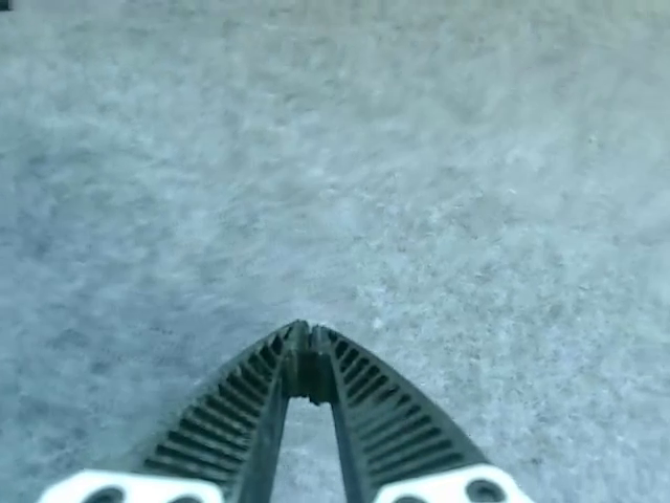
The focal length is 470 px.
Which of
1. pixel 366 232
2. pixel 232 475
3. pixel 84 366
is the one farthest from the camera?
pixel 366 232

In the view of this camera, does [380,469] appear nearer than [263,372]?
Yes

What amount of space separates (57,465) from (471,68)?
0.24 metres

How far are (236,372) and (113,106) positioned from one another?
0.16m

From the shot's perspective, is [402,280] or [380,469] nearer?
[380,469]

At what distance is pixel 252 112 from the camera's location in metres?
0.21

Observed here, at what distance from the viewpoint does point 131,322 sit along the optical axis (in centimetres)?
16.8

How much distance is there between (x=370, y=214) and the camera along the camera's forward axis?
0.642 feet

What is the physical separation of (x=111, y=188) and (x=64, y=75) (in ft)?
0.21

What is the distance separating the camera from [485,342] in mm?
178

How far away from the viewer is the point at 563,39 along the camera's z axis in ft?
0.83

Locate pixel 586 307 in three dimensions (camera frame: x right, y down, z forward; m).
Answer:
(0.095, 0.022, 0.188)

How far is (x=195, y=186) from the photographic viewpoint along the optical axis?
0.19 metres

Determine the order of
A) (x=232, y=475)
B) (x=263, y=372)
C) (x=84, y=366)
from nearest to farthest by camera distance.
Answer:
(x=232, y=475) → (x=263, y=372) → (x=84, y=366)

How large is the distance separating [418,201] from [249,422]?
131mm

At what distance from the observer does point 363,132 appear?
0.21 m

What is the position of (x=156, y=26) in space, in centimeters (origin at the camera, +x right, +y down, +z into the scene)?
(-9.1, -10.8, 22.8)

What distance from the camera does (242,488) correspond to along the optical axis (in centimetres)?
7.9

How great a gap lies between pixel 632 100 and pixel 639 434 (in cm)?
16.3

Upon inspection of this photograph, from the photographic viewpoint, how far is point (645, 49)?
0.842ft

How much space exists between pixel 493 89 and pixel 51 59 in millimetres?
206

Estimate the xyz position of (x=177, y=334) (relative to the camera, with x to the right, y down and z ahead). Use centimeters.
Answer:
(-6.0, 2.9, 16.8)

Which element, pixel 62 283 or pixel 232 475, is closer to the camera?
pixel 232 475
